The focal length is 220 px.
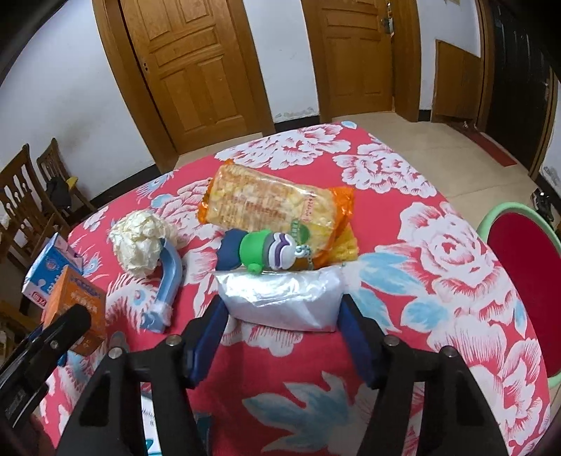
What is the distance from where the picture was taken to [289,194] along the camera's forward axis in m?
0.12

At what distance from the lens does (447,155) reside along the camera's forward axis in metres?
1.10

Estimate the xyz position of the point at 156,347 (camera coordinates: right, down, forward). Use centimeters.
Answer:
(-4.9, 4.1, 6.8)

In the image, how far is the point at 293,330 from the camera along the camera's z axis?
0.400 feet

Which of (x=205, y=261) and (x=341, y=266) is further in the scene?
(x=205, y=261)

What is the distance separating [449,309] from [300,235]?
0.11m

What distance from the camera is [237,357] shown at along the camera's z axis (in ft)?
0.38

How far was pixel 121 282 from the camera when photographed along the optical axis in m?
0.17

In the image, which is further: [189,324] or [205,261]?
[205,261]

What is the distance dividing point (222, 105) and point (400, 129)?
4.774 feet

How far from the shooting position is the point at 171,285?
0.478 ft

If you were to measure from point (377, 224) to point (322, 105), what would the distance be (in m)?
1.59

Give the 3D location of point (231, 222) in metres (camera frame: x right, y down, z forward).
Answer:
(-0.032, -0.014, 0.137)

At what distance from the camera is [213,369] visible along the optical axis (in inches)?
4.46

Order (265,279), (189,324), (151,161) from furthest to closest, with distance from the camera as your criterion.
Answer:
(151,161) → (265,279) → (189,324)

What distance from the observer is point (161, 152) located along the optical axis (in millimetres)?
1445

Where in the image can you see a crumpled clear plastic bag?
(281, 298)

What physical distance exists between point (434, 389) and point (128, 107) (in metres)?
1.83

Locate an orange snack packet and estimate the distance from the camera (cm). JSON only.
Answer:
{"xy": [274, 207], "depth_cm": 12.3}

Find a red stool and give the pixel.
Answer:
[522,281]
